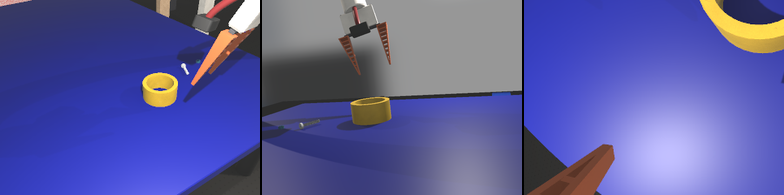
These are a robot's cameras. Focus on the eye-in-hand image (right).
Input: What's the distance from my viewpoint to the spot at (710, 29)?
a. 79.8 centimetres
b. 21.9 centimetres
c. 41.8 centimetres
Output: b.
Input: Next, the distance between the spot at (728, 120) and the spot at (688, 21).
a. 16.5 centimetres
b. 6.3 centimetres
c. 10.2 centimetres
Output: c.
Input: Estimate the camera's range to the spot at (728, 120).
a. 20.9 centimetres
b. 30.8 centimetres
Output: a.
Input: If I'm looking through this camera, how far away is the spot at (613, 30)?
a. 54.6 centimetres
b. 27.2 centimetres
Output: b.
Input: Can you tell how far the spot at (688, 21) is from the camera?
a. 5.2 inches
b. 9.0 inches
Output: b.
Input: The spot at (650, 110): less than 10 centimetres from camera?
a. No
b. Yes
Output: a.
